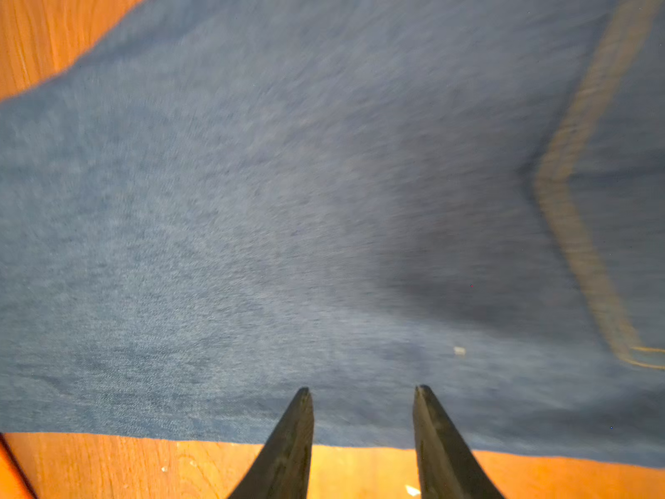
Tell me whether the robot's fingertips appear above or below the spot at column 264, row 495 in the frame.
In the frame, the robot's fingertips are above the spot at column 264, row 495.
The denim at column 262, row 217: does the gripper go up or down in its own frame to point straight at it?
In the end effector's frame, the vertical direction toward the denim at column 262, row 217 is up.
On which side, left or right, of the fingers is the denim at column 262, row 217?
To line up with the denim at column 262, row 217, the gripper must shift left.
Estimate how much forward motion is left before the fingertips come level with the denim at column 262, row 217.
Counting only the direction the gripper points, the denim at column 262, row 217 is ahead of the jaw tips by 8.0 centimeters.
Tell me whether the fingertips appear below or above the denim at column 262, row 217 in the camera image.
The fingertips appear below the denim at column 262, row 217 in the camera image.
